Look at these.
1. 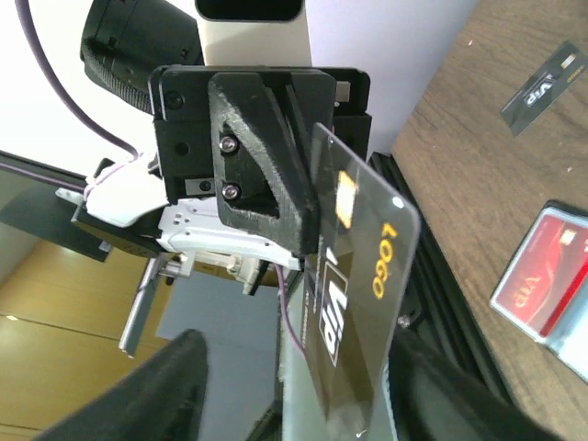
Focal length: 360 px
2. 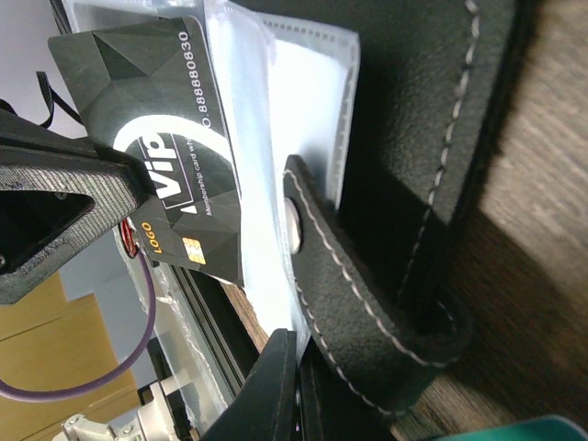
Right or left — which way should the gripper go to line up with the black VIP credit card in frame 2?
left

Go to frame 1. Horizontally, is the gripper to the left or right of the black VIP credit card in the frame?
left

